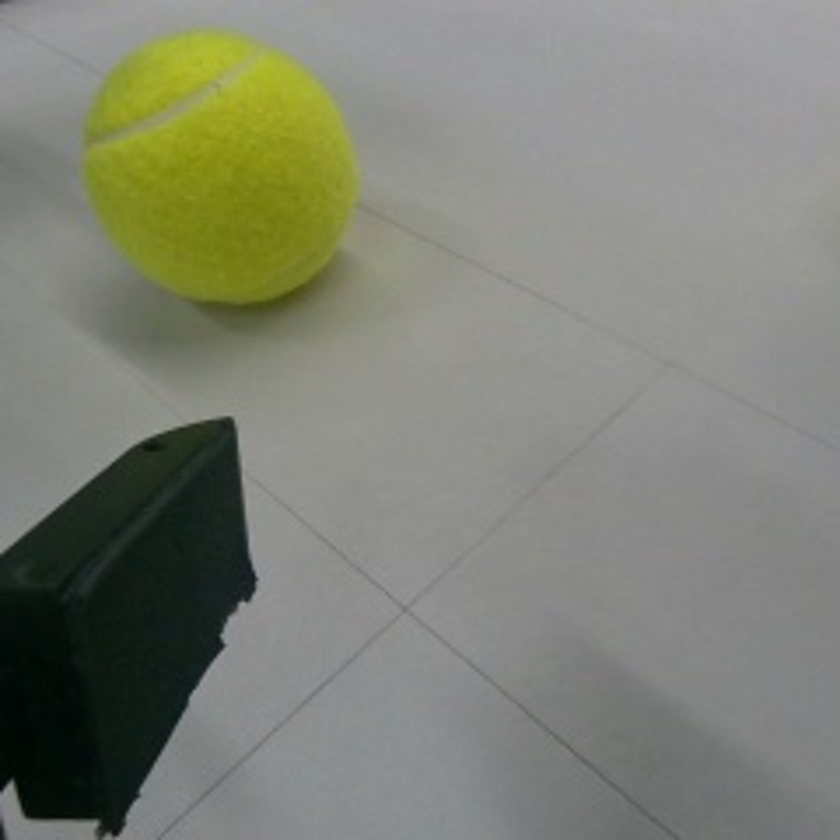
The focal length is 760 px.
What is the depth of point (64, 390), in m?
0.19
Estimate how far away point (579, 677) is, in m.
0.14
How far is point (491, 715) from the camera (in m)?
0.13
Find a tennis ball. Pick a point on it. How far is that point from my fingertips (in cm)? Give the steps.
Where the fingertips would meet: at (552, 463), depth ≈ 11.2 cm
Tennis ball: at (218, 166), depth ≈ 16.8 cm
Ahead = object depth - fingertip depth = 16.8 - 11.2 = 5.6 cm
Right of the fingertips ≈ -6.9 cm
Down from the fingertips ≈ -6.3 cm
Straight-line distance = √(ahead² + right² + down²) = √(5.6² + (-6.9)² + (-6.3)²) = 10.9 cm
